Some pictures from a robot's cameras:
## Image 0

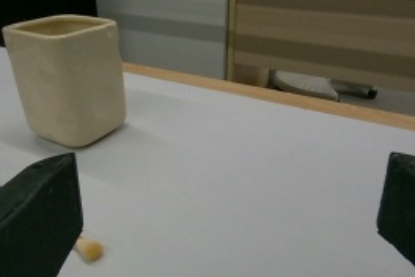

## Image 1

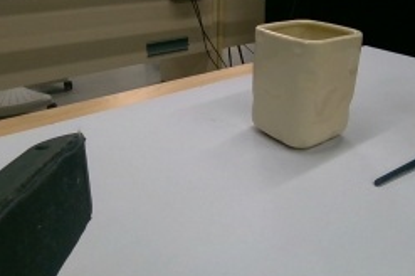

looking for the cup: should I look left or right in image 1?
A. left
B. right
B
